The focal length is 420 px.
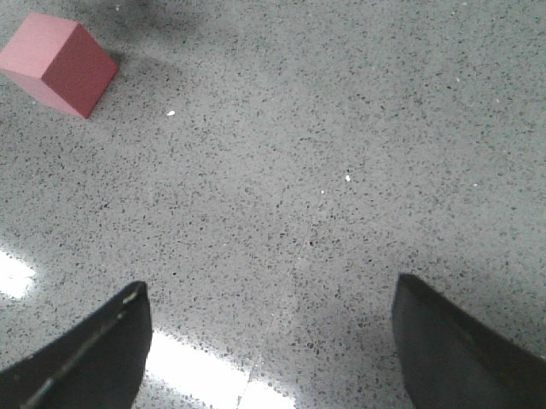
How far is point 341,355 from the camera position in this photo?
10.35 inches

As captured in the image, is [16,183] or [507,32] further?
[16,183]

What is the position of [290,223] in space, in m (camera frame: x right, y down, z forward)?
(0.015, 0.021, 0.304)

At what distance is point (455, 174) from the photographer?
0.290 metres

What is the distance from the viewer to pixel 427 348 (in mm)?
95

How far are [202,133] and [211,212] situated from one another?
7.3 centimetres

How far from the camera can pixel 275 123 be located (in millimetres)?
339

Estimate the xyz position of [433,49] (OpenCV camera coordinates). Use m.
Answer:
(0.128, -0.113, 0.331)

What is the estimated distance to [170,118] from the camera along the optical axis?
36.5 cm

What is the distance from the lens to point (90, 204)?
0.350m

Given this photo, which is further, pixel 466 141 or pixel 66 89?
pixel 66 89

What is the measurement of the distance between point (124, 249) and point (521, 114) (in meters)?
0.306

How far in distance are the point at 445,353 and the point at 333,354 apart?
19.0cm

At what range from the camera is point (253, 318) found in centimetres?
28.4

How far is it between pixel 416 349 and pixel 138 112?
0.333m

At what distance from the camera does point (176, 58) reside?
0.390m

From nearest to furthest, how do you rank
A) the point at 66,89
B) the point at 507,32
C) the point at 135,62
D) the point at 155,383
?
the point at 155,383 → the point at 507,32 → the point at 66,89 → the point at 135,62

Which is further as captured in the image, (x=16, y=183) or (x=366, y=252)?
(x=16, y=183)

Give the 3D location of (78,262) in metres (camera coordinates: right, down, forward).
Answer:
(-0.150, 0.053, 0.332)

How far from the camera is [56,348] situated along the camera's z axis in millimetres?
81

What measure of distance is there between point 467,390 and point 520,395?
0.054 ft

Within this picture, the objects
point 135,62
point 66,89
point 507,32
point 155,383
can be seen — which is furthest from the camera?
point 135,62

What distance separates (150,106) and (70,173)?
9.0 centimetres
